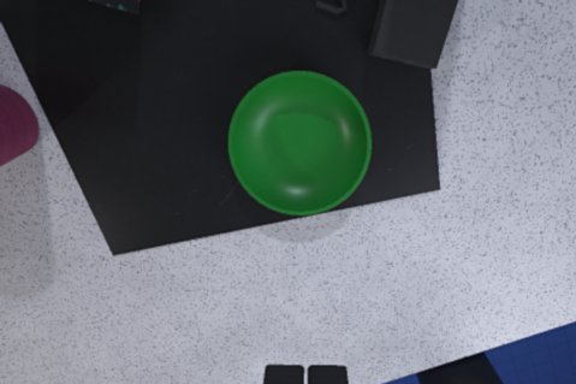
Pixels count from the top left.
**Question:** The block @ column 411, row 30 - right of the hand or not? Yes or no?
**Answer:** Yes.

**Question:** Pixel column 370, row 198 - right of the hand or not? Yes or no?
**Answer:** Yes.

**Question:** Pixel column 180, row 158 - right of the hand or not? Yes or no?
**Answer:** No.

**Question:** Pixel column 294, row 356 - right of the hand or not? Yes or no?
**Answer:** No.

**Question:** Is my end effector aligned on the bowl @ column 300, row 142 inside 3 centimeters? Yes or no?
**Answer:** Yes.

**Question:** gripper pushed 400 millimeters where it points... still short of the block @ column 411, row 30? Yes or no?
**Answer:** No.

